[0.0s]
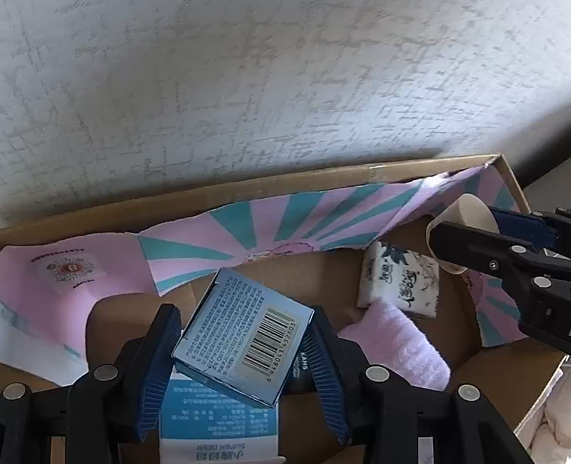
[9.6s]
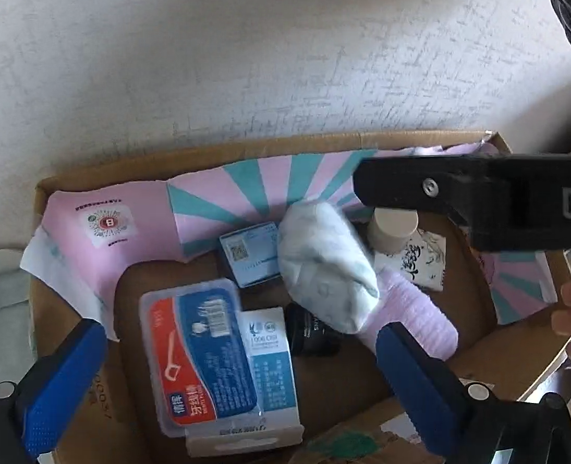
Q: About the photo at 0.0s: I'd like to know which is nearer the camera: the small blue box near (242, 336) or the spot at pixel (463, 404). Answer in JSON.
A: {"estimate": "spot at pixel (463, 404)"}
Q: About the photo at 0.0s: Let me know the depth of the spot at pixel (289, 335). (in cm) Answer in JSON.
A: {"estimate_cm": 10.8}
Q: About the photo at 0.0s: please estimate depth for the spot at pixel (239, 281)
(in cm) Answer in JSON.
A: {"estimate_cm": 11.5}
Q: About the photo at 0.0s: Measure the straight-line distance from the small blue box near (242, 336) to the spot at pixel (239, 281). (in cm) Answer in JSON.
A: {"estimate_cm": 2.1}
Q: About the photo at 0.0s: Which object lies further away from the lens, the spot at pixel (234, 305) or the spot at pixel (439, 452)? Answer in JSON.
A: {"estimate": "spot at pixel (234, 305)"}
